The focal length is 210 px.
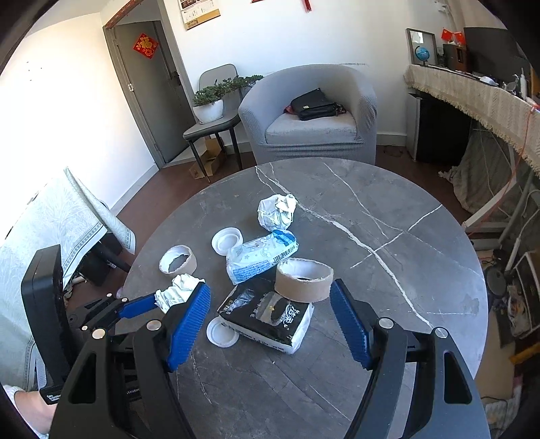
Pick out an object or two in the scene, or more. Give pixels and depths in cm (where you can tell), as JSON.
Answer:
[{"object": "grey armchair", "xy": [311, 115], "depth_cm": 101.4}, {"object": "black-white pack", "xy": [267, 317], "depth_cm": 15.7}, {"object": "tape ring", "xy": [304, 279]}, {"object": "potted plant", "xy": [209, 101], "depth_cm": 109.4}]

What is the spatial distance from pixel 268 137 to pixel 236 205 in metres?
0.82

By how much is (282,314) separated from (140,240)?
141.1 cm

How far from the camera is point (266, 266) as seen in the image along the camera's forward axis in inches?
7.52

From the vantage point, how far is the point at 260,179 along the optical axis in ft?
1.18

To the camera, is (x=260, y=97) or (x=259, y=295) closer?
(x=259, y=295)

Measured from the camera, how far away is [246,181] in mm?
367

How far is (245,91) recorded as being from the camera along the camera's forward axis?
1.27m

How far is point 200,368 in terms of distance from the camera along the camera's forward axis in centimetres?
15.5

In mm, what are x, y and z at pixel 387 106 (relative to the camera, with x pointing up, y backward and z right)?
(896, -1159, 879)

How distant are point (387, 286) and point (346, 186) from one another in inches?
6.68

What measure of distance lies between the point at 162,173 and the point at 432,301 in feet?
8.03

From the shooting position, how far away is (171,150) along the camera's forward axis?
225.6 centimetres

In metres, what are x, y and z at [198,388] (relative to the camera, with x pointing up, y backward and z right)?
(-0.148, -0.139, -0.065)

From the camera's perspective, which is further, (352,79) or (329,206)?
(352,79)

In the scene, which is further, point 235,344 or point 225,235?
point 225,235

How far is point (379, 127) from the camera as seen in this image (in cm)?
129.9

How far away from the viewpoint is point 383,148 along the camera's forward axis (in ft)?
4.43
